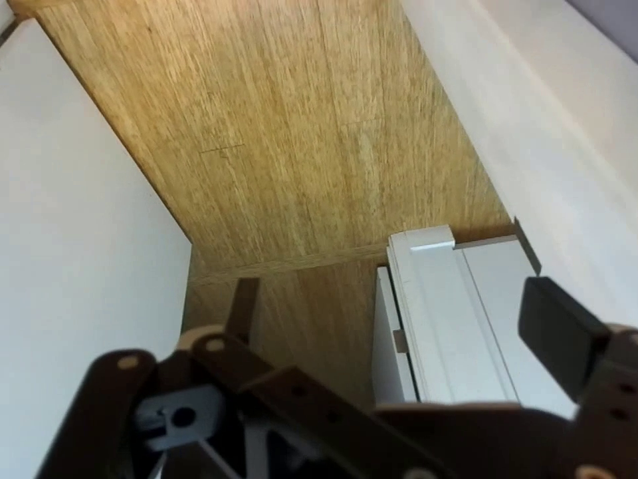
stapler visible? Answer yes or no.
No.
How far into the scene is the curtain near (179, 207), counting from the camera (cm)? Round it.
Not in frame.
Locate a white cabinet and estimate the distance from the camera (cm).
(446, 319), 158 centimeters
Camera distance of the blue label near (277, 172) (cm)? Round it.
Blue label not visible.
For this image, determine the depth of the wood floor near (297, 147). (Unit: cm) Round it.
152 centimeters.
